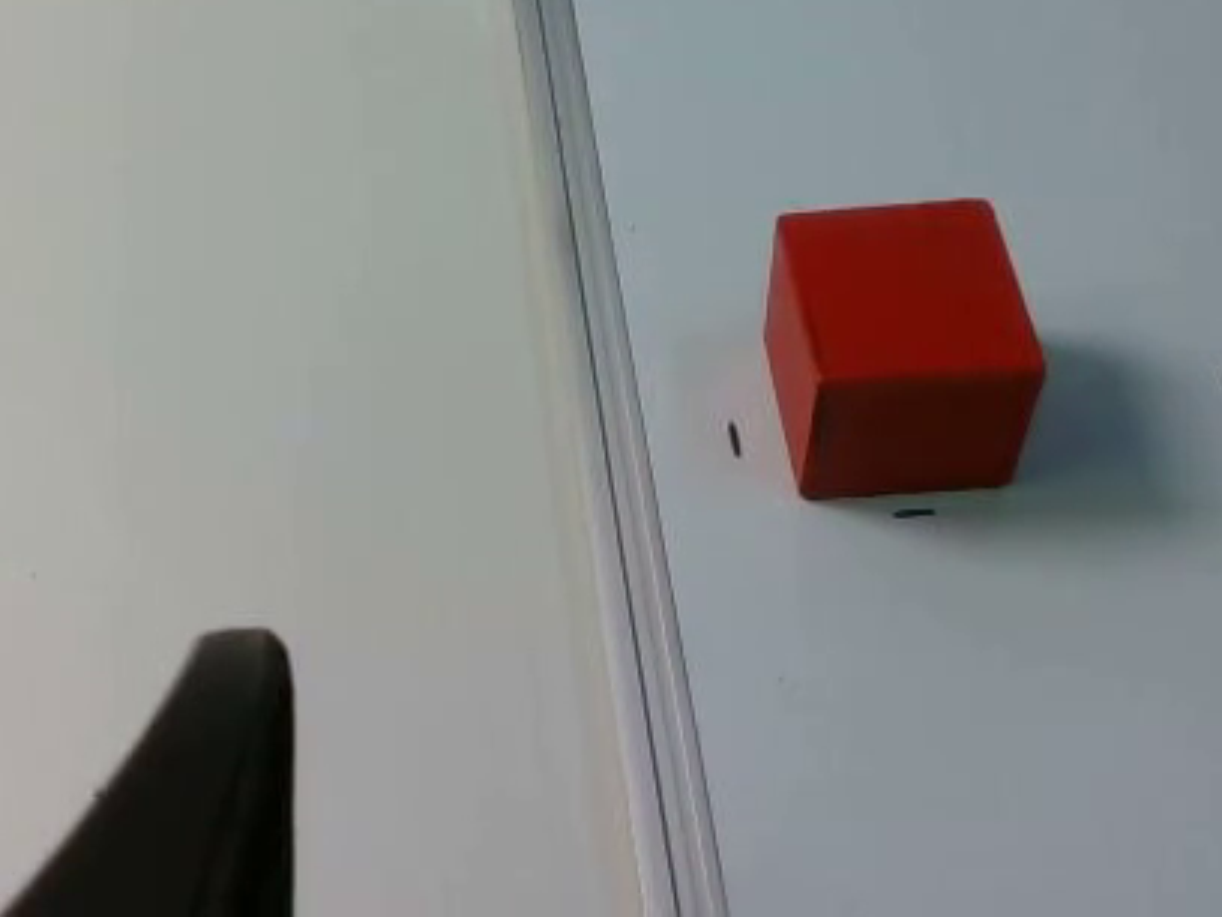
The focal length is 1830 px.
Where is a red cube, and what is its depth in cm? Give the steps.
Pixel: (900, 340)
Endpoints: (893, 208), (915, 489)
Apparent span = sqrt((915 - 893)^2 + (489 - 208)^2) = 282 px
Actual span ≈ 6.7 cm
Distance = focal length * actual span / apparent span = 1830 * 6.7 / 282 = 43.5 cm
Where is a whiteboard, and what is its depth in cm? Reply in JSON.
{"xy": [1019, 699], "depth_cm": 40.9}
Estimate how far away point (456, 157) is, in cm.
53.6
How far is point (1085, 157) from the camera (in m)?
0.513
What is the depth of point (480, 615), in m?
0.435
